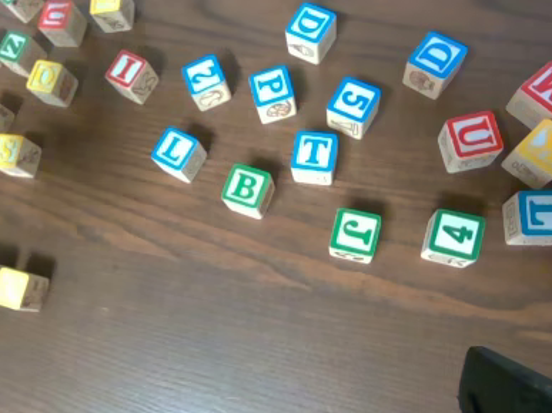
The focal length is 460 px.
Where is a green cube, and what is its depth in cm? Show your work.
Position in the image: (452, 239)
Opposite edges: (447, 263), (460, 212)
Span in the image = sqrt((460 - 447)^2 + (263 - 212)^2) = 53 px
Physical span ≈ 3.5 cm
Distance = focal length * physical span / span in the image = 460 * 3.5 / 53 = 30.4 cm
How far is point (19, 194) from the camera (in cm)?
43.6
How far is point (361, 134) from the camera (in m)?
0.355
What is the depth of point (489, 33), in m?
0.355
